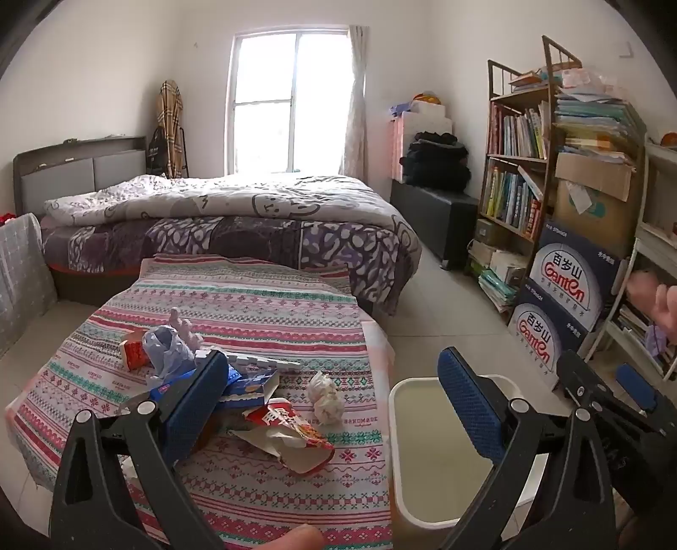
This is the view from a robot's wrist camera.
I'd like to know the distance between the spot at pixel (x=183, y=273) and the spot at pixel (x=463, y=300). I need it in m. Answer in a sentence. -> The estimated distance from the spot at pixel (x=463, y=300) to the spot at pixel (x=183, y=273) is 1.11 meters.
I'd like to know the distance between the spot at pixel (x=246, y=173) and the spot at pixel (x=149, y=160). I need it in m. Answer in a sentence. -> The estimated distance from the spot at pixel (x=149, y=160) to the spot at pixel (x=246, y=173) is 1.11 meters.
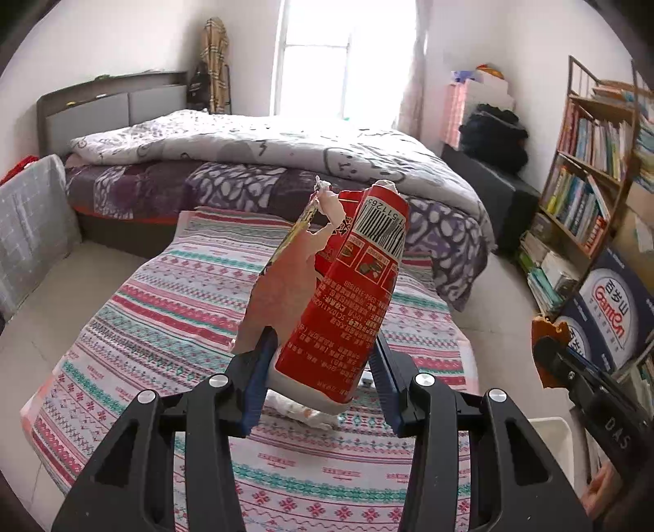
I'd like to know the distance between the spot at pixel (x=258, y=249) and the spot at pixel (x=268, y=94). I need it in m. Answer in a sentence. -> The estimated distance from the spot at pixel (x=268, y=94) to the spot at pixel (x=258, y=249) is 2.48 meters.
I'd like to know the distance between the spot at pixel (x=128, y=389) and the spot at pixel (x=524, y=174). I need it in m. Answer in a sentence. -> The estimated distance from the spot at pixel (x=524, y=174) to the spot at pixel (x=128, y=389) is 2.17 meters.
